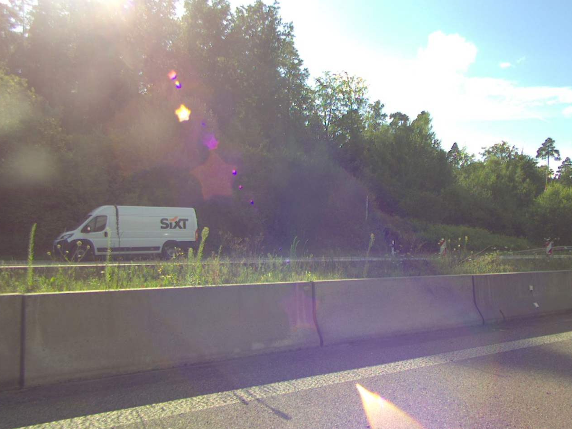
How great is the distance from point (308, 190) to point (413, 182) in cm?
3410

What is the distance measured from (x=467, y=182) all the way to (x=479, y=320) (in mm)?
69728

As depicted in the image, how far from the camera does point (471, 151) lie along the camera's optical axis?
73.1 m

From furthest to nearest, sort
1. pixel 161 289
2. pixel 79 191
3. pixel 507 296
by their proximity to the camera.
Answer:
pixel 79 191 → pixel 507 296 → pixel 161 289

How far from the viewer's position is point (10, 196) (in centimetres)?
2274

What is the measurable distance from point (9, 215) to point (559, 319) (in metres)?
24.3

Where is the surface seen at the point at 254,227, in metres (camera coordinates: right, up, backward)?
(-2.19, -0.83, -30.68)

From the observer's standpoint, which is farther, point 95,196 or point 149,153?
point 149,153

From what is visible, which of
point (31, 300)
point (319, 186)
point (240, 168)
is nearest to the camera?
point (31, 300)

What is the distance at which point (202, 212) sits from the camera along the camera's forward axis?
29.3m

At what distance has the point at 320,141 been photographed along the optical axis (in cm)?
5861

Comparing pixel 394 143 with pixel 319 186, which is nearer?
pixel 319 186

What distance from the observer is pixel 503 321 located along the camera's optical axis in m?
7.90

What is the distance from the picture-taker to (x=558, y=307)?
921 cm

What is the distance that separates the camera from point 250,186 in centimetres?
3120

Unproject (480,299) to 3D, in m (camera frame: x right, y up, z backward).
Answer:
(3.49, -1.47, -8.09)

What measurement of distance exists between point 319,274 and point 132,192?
21.0m

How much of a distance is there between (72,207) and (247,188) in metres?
11.8

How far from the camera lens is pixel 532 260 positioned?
400 inches

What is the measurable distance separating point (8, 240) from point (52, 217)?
2349mm

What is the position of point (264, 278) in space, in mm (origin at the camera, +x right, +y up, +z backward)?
(-296, -843, -6081)

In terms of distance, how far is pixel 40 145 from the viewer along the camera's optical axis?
21667mm

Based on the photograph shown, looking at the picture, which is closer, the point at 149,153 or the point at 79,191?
the point at 79,191
